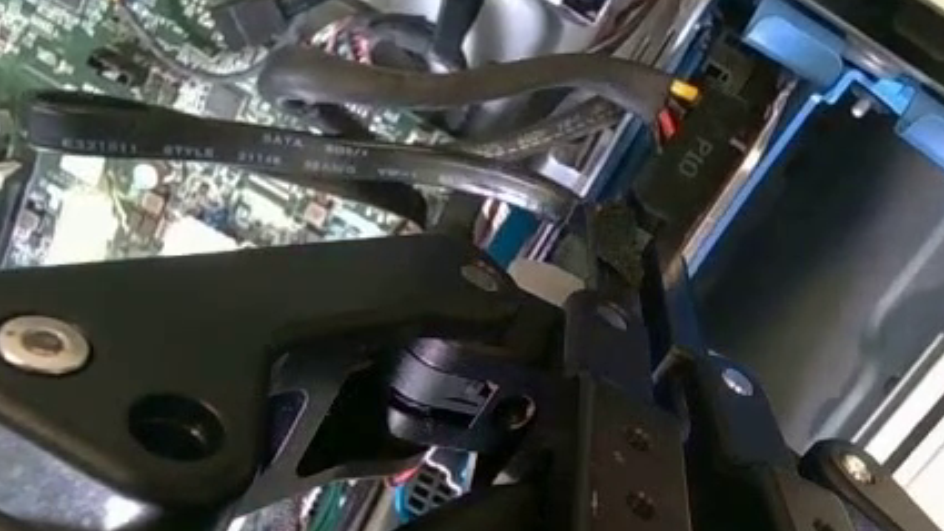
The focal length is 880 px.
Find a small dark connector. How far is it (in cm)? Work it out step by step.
Position in the image: (247, 21)
Endpoints: (216, 30), (285, 13)
Size in pixels = sqrt((285 - 216)^2 + (30 - 13)^2) = 71 px
True size: about 2.0 cm
Distance = focal length * true size / size in pixels = 880 * 2.0 / 71 = 24.8 cm
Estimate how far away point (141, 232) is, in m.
0.308
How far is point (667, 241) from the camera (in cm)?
15.5
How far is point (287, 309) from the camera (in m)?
0.087
